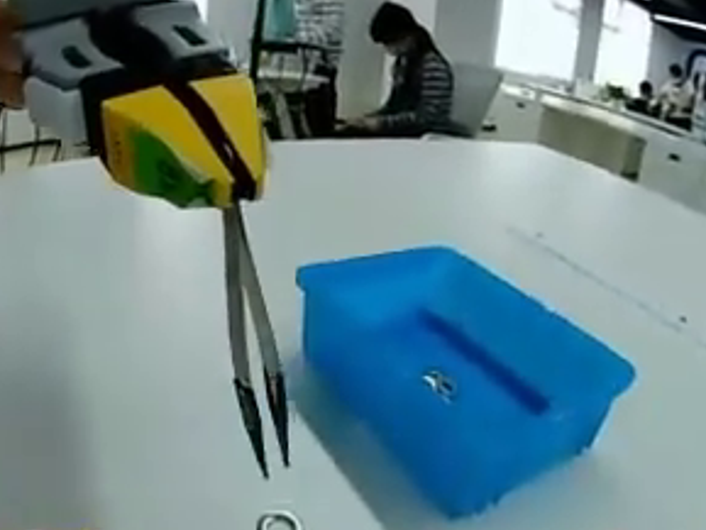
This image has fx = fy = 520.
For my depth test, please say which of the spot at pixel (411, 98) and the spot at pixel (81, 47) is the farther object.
spot at pixel (411, 98)
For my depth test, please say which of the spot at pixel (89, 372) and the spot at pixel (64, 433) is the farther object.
spot at pixel (89, 372)
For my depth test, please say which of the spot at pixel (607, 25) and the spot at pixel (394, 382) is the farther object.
spot at pixel (607, 25)
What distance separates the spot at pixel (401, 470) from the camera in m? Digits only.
0.232
